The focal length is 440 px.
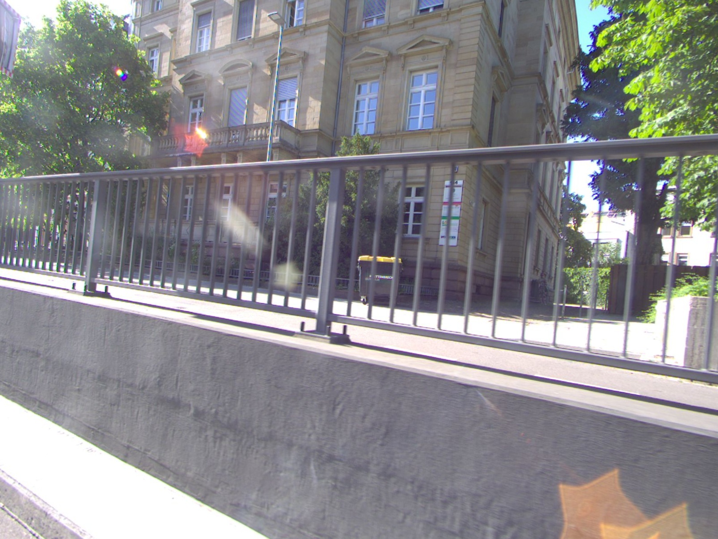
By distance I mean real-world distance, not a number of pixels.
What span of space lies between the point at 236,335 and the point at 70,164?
20849mm

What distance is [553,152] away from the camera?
1.98m

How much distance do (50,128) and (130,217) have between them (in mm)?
19519

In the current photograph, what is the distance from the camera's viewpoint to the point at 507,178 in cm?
206

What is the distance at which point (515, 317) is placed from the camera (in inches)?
503

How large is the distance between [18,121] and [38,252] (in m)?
18.7

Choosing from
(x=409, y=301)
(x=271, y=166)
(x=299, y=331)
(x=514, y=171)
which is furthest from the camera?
(x=409, y=301)

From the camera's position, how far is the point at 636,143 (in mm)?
1853

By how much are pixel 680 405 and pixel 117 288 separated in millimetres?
5442

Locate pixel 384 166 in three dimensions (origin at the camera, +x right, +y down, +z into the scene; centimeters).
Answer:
(14, -53, 239)

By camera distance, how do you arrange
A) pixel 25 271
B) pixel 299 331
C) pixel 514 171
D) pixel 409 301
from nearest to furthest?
pixel 514 171 < pixel 25 271 < pixel 299 331 < pixel 409 301

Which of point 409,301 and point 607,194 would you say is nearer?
point 607,194

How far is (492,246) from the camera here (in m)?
20.6

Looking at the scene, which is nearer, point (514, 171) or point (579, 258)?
point (514, 171)

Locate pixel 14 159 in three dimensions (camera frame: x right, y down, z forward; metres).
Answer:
(-16.45, -5.06, 20.55)

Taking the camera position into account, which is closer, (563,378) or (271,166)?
(271,166)

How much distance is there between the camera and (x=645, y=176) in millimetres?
1860

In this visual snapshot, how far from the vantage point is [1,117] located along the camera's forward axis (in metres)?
17.9

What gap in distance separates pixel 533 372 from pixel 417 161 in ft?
13.5

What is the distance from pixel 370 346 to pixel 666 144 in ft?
16.1

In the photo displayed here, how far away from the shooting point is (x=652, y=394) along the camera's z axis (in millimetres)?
4931

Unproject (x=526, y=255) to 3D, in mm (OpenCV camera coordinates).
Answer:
(8568, -673, 23121)

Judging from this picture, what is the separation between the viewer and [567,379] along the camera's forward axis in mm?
5332
